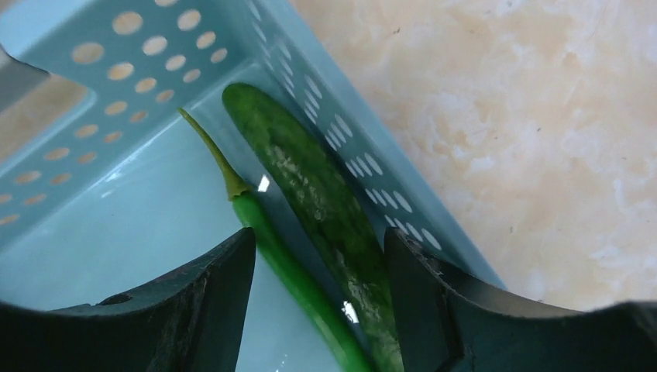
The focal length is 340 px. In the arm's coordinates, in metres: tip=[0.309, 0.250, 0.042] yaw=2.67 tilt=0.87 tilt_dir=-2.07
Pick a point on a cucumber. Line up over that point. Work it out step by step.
Cucumber: pixel (307, 174)
Going straight down, the gripper lands at: (319, 234)
Offset right in the picture ≈ -0.006 m
Offset up in the picture ≈ 0.026 m
Picture right, in the arm's axes = (cos(yaw), sin(yaw)) = (cos(2.67), sin(2.67)) = (-0.891, 0.454)
Picture up, in the arm's axes = (-sin(yaw), cos(yaw)) = (-0.454, -0.891)
Move = offset right · picture right + offset up · picture up = -0.006 · (-0.891, 0.454) + 0.026 · (-0.454, -0.891) = (-0.006, -0.026) m
Goal = tip + move = (0.309, 0.250) + (-0.006, -0.026) = (0.303, 0.224) m
Length of the move = √((-0.006)² + (-0.026)²) = 0.027 m
Already lined up (within 0.02 m)? 0.027 ≥ 0.02, so no
